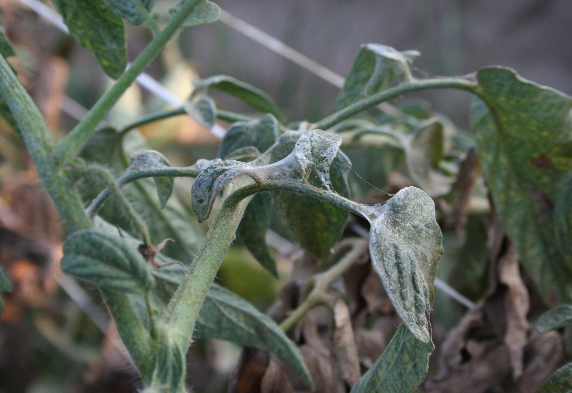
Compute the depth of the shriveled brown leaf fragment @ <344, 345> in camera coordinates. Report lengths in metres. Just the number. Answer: 0.21
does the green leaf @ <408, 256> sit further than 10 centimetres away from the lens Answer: Yes
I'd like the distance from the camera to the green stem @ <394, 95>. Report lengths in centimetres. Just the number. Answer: 21
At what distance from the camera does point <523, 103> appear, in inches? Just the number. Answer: 9
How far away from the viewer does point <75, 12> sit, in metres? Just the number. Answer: 0.20
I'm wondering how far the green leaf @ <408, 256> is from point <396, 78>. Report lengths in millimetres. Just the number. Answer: 87
